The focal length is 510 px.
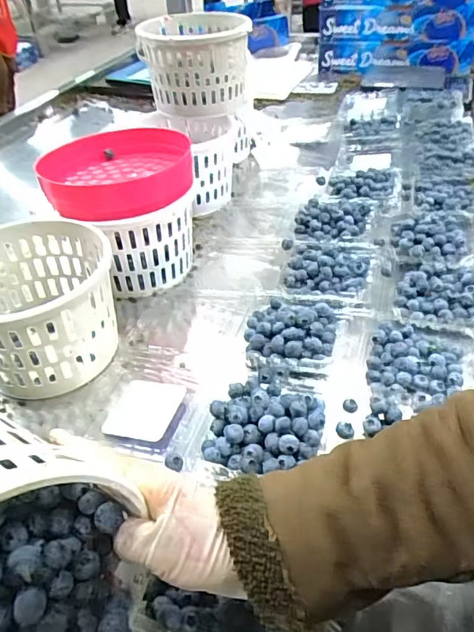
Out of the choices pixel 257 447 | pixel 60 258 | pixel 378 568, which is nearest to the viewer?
pixel 378 568

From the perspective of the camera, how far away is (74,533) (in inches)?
11.81

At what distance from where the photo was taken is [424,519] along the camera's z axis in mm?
273

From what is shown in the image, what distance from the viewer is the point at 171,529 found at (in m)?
0.28

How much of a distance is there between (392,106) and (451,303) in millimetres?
605

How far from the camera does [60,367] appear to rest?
0.50 m

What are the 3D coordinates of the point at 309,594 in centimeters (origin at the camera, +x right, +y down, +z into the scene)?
(3.9, 14.9, 27.1)

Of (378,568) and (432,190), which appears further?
(432,190)

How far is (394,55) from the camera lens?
1252mm

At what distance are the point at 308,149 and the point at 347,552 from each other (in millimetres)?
829

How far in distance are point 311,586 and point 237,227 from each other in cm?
55.8

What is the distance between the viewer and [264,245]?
0.71 meters

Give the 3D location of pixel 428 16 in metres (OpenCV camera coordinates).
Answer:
(0.450, -0.702, 1.191)

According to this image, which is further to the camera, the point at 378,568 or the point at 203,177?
the point at 203,177

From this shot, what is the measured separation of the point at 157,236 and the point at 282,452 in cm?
30.3

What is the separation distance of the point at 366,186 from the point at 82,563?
0.64 m

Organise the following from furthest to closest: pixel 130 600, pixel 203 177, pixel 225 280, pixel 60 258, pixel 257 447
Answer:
pixel 203 177
pixel 225 280
pixel 60 258
pixel 257 447
pixel 130 600

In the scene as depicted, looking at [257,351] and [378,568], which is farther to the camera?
[257,351]

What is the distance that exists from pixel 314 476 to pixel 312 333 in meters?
0.25

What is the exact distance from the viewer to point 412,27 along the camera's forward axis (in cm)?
121.4

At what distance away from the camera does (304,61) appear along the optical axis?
1.37 meters

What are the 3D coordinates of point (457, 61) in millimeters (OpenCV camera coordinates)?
(528, -607, 1211)

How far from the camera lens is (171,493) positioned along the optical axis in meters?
0.29
